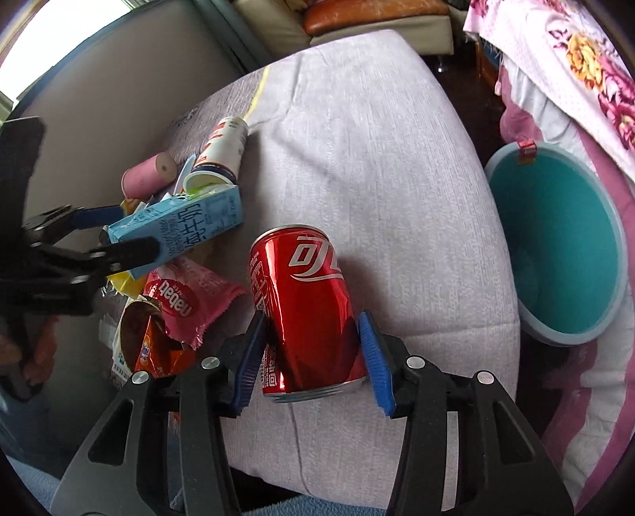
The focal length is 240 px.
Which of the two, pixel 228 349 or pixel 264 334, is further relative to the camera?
pixel 264 334

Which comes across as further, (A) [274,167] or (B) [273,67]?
(B) [273,67]

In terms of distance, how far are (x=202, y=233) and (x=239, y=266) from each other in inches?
1.76

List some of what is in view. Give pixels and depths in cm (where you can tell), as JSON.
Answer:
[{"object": "pink wrapper", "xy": [187, 302], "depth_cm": 17.6}, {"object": "cloth-covered table", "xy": [377, 139], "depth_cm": 20.0}, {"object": "teal bin", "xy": [564, 246]}, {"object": "red cola can", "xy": [310, 306], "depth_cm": 11.1}, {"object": "floral bedspread", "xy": [587, 72]}]

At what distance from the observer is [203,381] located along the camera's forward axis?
0.206 feet

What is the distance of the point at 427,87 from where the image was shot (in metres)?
0.199

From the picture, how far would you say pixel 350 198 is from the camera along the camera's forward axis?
18.9 centimetres

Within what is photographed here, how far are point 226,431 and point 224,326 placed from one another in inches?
3.74

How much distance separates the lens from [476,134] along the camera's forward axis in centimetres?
70.1

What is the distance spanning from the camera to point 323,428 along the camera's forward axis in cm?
13.5

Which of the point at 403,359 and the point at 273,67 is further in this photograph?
the point at 273,67

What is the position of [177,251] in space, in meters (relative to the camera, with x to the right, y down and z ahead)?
(-0.108, -0.003, 0.173)

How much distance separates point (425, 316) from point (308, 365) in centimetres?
8.2

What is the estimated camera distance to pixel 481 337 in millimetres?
118

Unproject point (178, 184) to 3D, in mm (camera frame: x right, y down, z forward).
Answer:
(-189, -100, 293)

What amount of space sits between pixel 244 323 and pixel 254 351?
10.5 cm

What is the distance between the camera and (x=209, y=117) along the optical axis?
1.232 feet

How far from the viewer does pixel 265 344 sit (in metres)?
0.107
